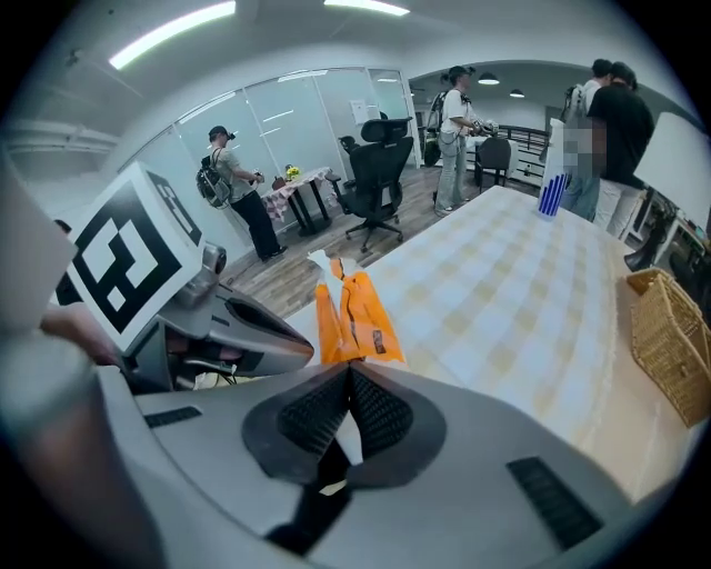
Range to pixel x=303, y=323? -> Roughly 24.3 centimetres.
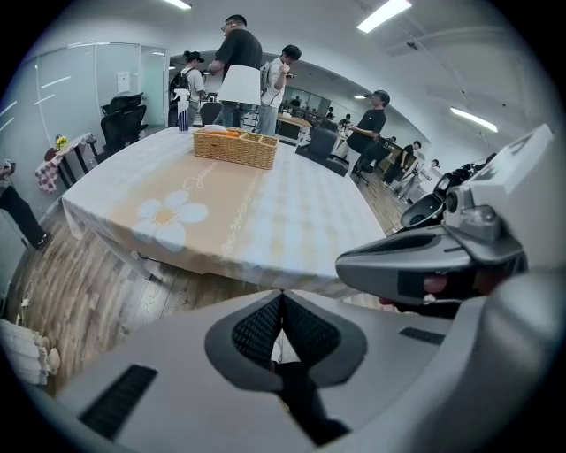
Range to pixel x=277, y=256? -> Roughly 22.6 centimetres.
